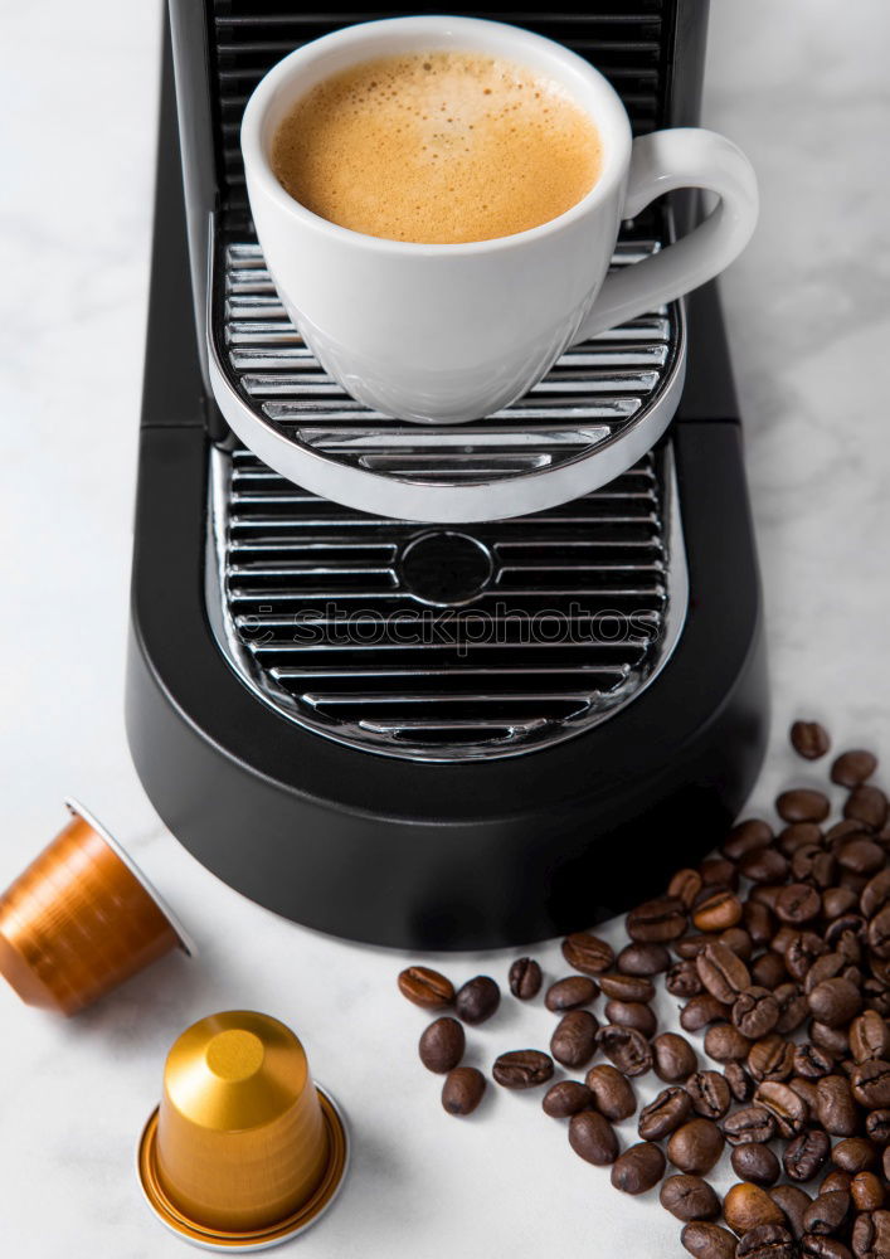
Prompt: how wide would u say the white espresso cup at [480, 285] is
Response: ~65mm.

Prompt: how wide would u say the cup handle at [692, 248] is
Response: ~22mm.

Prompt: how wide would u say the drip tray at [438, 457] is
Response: ~81mm.

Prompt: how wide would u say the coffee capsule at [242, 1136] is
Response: ~36mm.

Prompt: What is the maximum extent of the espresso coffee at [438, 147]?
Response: ~56mm.

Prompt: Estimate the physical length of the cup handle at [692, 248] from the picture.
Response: ~42mm.

